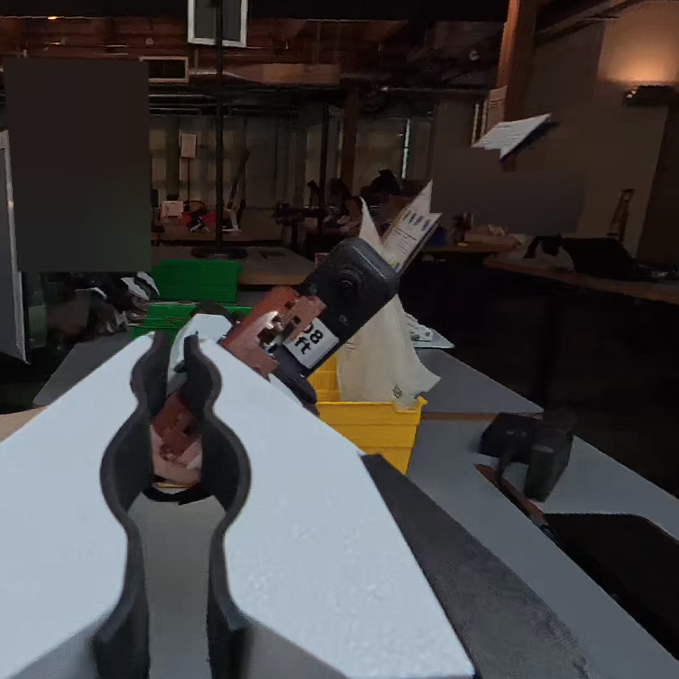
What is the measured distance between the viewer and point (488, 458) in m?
0.81

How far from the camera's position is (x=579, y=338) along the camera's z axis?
172.96 inches

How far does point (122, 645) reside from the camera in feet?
0.22

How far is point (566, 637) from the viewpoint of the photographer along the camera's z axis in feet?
0.24

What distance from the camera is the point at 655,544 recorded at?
636 millimetres

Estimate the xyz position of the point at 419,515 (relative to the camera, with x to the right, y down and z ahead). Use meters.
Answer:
(0.010, 0.025, 0.088)

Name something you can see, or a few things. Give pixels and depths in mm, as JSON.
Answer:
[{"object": "brown assembly", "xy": [266, 321], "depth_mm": 222}]

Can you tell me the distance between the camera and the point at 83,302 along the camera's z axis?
1.17m

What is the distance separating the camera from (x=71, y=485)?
0.08m

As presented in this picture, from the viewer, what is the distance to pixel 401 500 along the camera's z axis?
90 millimetres
